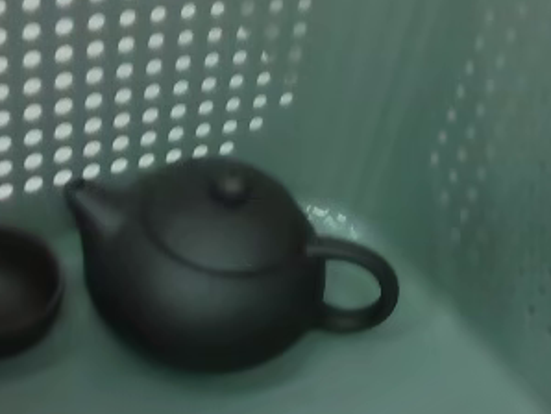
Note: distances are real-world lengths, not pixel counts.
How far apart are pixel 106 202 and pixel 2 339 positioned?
0.174 ft

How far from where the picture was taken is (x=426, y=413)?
380 millimetres

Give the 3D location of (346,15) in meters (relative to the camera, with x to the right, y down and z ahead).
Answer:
(0.024, -0.065, 0.378)

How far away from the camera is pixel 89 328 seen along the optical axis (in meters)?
0.382

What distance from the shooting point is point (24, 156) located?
36.9cm

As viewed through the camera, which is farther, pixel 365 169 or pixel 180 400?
pixel 365 169

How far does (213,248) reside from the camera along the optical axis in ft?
1.146

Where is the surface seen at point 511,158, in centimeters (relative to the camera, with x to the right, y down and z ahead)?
(7.7, -1.6, 36.2)

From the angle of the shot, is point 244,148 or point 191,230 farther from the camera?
point 244,148

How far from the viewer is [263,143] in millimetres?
411

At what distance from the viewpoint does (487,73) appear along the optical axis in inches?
14.21

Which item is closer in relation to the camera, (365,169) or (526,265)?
(526,265)

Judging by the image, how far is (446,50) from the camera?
373 mm

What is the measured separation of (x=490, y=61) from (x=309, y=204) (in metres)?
0.106

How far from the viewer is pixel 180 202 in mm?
358

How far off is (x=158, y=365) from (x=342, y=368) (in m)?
0.064

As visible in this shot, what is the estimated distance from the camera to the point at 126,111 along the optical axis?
377 mm

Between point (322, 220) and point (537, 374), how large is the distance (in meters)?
0.104

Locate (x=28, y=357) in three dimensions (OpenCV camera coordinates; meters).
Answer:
(-0.080, 0.049, 0.369)

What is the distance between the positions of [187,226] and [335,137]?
3.36 inches

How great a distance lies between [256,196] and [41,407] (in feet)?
0.309
